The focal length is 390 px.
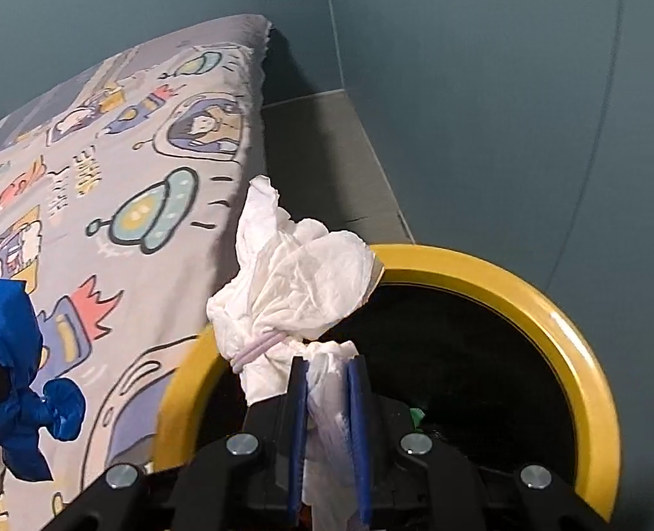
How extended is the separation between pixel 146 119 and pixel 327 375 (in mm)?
738

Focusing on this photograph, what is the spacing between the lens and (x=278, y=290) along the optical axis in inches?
5.57

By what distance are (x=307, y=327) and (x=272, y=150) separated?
4.544ft

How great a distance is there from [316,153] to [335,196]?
266 millimetres

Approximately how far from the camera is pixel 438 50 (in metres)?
0.515

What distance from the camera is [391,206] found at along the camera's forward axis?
1114mm

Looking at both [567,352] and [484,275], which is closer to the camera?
[567,352]

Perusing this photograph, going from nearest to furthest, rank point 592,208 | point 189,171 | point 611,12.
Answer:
point 611,12, point 592,208, point 189,171

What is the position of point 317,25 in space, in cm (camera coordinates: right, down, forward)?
(-4.3, -101.2, 144.2)

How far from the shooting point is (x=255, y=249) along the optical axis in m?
0.156

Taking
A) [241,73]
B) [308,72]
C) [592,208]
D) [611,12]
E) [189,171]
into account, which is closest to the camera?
[611,12]

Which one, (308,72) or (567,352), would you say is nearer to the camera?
(567,352)

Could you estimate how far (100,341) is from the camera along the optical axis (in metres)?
0.350

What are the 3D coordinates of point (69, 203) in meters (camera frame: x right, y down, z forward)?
(-0.424, -0.102, 0.543)

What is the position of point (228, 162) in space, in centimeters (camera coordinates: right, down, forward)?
(-14.7, -15.2, 55.8)

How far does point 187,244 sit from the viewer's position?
42.3cm

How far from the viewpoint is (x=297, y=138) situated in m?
1.460

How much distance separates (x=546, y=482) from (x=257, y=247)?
0.129 meters

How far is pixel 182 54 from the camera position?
919 millimetres

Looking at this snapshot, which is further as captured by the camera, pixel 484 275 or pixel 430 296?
pixel 430 296

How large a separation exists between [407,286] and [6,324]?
0.805 ft

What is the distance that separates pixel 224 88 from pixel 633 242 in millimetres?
769

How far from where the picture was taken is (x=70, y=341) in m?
0.359
